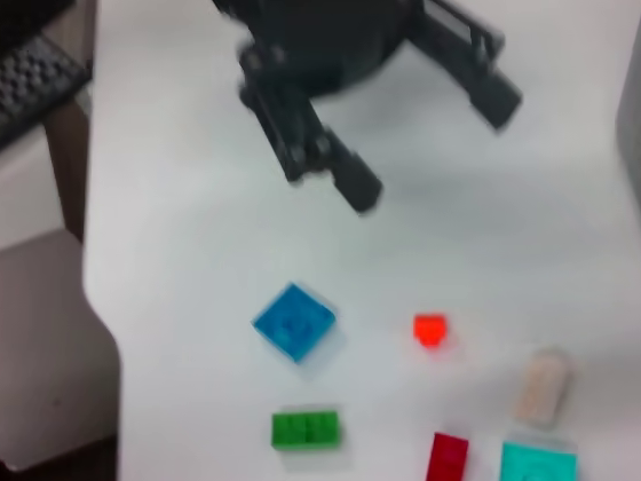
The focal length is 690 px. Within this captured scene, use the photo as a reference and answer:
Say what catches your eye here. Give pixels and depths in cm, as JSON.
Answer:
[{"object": "keyboard", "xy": [13, 93], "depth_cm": 75.1}]

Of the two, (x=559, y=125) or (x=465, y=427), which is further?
(x=559, y=125)

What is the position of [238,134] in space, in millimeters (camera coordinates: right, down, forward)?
(-52, -68, 447)

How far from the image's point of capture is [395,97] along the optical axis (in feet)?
1.440

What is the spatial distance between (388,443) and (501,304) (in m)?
0.091

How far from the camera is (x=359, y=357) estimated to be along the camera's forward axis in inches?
13.74

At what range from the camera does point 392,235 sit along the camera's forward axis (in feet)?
1.262

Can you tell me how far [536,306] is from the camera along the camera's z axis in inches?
13.66

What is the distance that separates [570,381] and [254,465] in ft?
0.505

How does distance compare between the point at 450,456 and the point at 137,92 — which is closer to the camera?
the point at 450,456

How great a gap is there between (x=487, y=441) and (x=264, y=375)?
4.46 inches

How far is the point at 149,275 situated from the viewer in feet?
1.312

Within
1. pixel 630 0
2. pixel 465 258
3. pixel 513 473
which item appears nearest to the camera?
pixel 513 473

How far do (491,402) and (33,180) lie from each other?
554 mm

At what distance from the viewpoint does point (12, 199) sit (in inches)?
27.75

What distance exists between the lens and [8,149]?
74.3 centimetres

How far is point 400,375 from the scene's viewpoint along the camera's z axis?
0.340m

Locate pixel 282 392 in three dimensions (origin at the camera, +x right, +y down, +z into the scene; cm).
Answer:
(-1.9, 7.6, 34.6)
